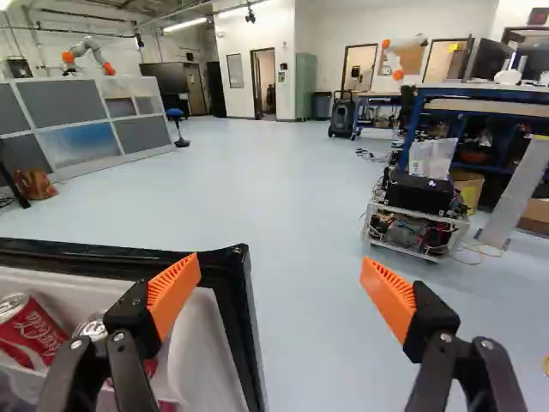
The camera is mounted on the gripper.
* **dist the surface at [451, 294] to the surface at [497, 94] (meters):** 1.40
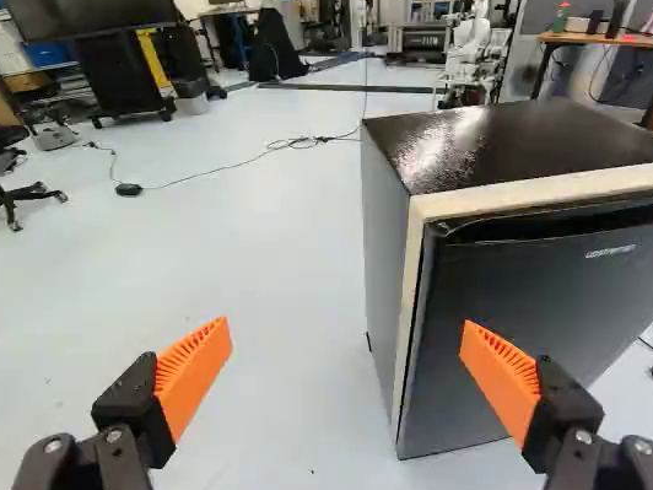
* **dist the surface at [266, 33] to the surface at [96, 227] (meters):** 4.47
